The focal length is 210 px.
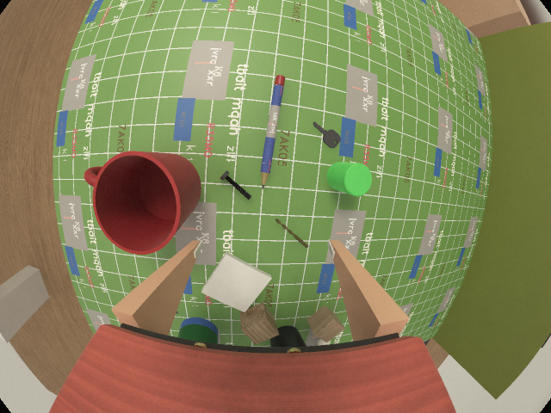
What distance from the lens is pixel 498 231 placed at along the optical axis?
0.306 metres

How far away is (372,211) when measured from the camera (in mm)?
273

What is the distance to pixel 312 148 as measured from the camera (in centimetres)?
23.7

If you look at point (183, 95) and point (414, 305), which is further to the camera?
point (414, 305)

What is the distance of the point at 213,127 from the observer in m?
0.212

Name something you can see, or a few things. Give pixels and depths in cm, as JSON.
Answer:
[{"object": "bolt", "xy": [235, 185], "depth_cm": 22.3}, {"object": "tile", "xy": [236, 282], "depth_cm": 24.9}, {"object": "key", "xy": [329, 136], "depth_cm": 23.5}, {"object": "pen", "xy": [272, 128], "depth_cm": 21.4}, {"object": "cube", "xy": [258, 323], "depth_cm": 23.6}, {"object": "mug", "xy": [143, 198], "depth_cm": 20.9}]

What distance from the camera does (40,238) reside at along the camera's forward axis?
85.7 cm

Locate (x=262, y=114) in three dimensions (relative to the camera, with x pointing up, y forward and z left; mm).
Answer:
(103, 218, 15)

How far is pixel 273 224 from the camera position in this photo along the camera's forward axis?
0.818 ft

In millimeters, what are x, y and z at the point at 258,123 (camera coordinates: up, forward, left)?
(93, 220, 19)

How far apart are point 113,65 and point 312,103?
0.263 metres

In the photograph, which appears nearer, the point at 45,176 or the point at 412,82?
the point at 412,82

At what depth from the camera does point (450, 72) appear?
0.250 meters

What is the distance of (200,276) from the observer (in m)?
0.247

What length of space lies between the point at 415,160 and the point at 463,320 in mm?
513

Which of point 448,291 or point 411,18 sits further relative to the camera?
point 448,291

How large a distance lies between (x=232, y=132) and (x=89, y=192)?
20.4 cm

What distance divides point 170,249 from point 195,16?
29.8cm
